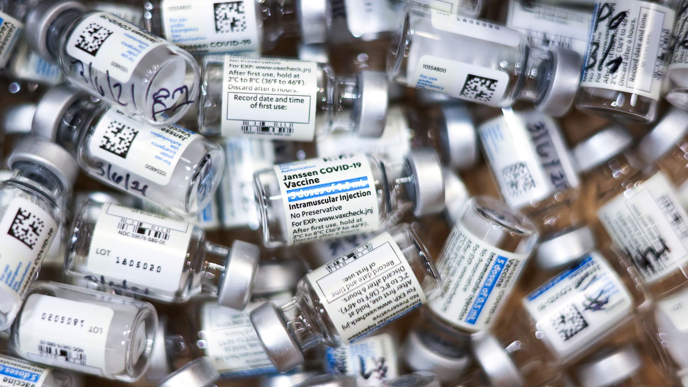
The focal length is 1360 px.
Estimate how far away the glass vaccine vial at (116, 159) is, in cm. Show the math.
Endpoints: (36, 108), (218, 186)
Real size ≈ 3.5 cm
Apparent size = sqrt((218 - 36)^2 + (186 - 108)^2) = 198 px
Depth = focal length * real size / apparent size = 1360 * 3.5 / 198 = 24.0 cm
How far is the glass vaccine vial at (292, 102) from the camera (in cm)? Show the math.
Endpoints: (200, 93), (387, 104)
Real size ≈ 3.4 cm
Apparent size = sqrt((387 - 200)^2 + (104 - 93)^2) = 187 px
Depth = focal length * real size / apparent size = 1360 * 3.4 / 187 = 24.7 cm
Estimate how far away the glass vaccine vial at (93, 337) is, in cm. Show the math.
Endpoints: (16, 318), (152, 348)
Real size ≈ 2.4 cm
Apparent size = sqrt((152 - 16)^2 + (348 - 318)^2) = 139 px
Depth = focal length * real size / apparent size = 1360 * 2.4 / 139 = 23.5 cm
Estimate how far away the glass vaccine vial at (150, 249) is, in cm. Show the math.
Endpoints: (71, 235), (253, 280)
Real size ≈ 3.3 cm
Apparent size = sqrt((253 - 71)^2 + (280 - 235)^2) = 187 px
Depth = focal length * real size / apparent size = 1360 * 3.3 / 187 = 24.0 cm
